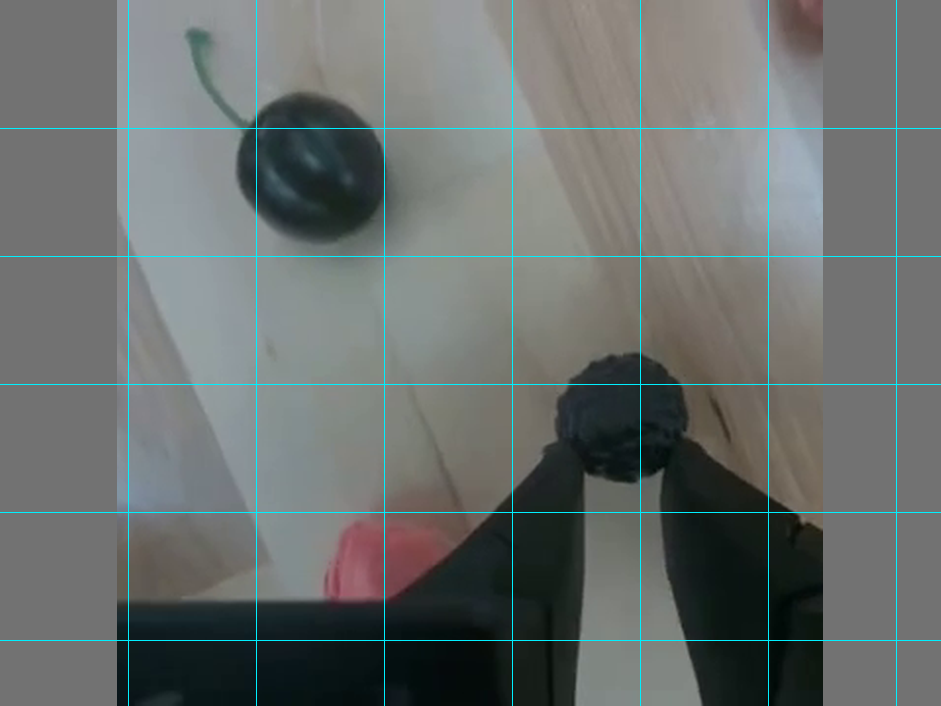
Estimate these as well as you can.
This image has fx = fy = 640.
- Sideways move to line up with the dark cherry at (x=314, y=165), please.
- 52 mm to the left
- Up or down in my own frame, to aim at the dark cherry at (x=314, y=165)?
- Up
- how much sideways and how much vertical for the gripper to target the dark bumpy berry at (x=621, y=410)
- 0 mm to the right, then 10 mm up
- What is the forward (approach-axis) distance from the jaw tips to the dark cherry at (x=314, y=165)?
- 17 mm
